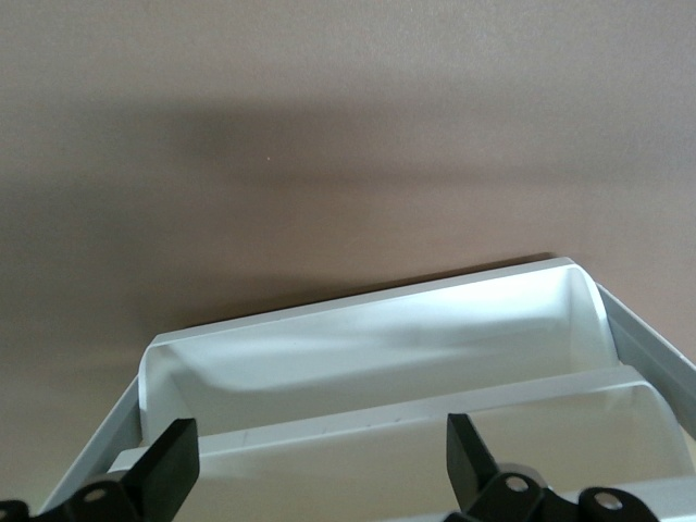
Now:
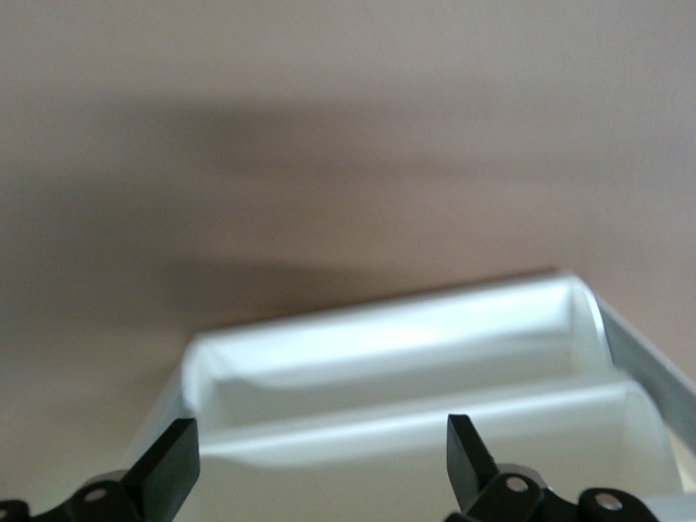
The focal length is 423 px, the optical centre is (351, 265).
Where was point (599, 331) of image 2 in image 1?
[601, 318]
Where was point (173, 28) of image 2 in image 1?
out of view
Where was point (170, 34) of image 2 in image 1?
out of view
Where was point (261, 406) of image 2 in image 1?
[229, 412]
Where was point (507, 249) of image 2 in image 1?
[495, 230]
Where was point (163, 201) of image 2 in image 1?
[107, 187]
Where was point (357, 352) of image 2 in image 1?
[331, 350]
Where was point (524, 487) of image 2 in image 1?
on the gripper
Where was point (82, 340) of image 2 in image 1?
[30, 346]
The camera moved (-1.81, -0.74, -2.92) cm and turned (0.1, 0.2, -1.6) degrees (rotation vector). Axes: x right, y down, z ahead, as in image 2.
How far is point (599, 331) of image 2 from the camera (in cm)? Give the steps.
Same point in image 1: (601, 318)
Lens distortion: small
Corrected for the turn = (601, 318) rotated by (-0.1, -0.2, 1.6) degrees = (597, 326)
Parallax in y = 326 - 331 = -5 px, too small to triangulate
Estimated depth ~ 24.4 cm
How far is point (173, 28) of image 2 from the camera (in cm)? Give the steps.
Same point in image 1: out of view, so can't triangulate
Estimated depth ~ 22.0 cm
